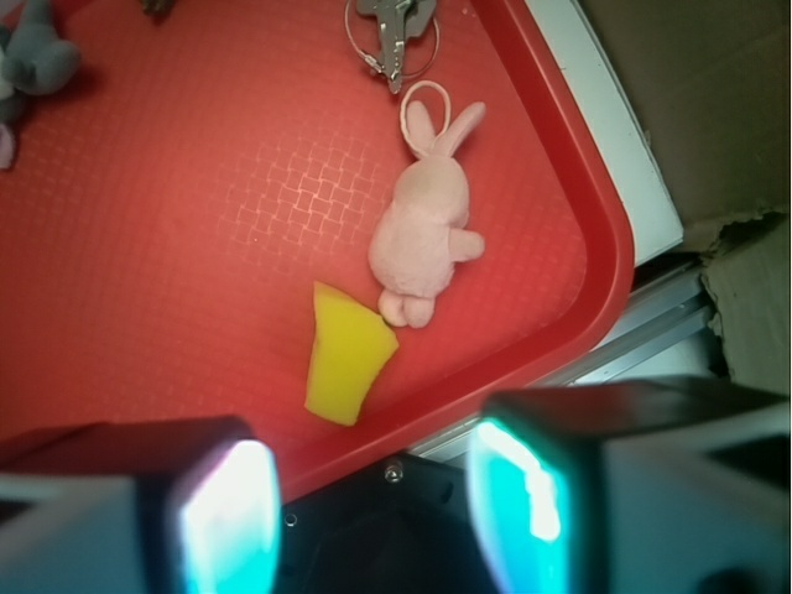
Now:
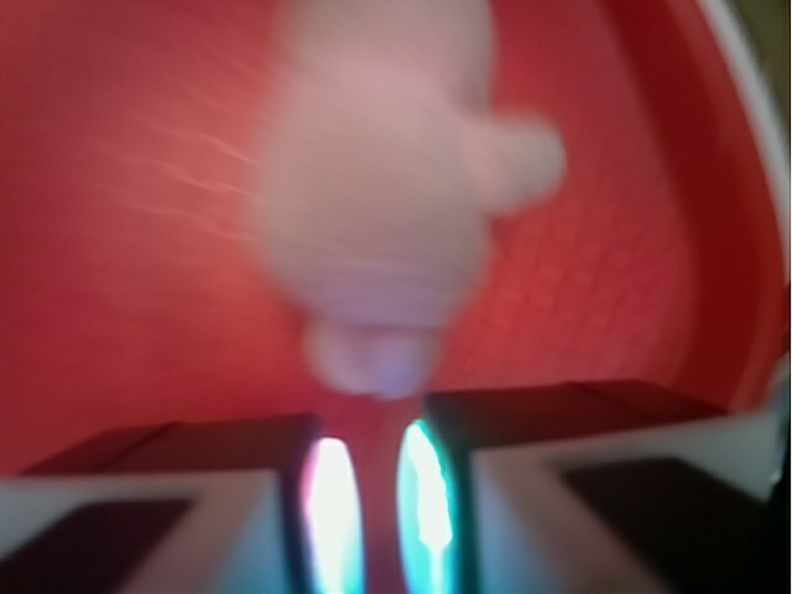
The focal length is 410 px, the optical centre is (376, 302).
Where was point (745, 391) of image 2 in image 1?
[609, 301]
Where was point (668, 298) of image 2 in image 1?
[571, 258]
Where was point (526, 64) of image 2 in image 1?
[489, 151]
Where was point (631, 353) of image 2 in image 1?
[551, 286]
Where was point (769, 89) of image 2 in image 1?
[638, 140]
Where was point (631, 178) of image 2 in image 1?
[545, 199]
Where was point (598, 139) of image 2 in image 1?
[526, 182]
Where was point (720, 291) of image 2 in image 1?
[597, 253]
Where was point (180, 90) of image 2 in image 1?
[338, 173]
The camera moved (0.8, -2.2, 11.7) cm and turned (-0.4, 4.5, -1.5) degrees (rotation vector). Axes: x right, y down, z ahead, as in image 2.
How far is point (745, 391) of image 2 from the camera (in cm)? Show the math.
In image 1: (609, 301)
Lens distortion: too large to triangulate
Estimated depth ~ 9.5 cm
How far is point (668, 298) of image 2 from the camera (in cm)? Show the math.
In image 1: (571, 258)
Lens distortion: too large to triangulate
Estimated depth ~ 10.6 cm
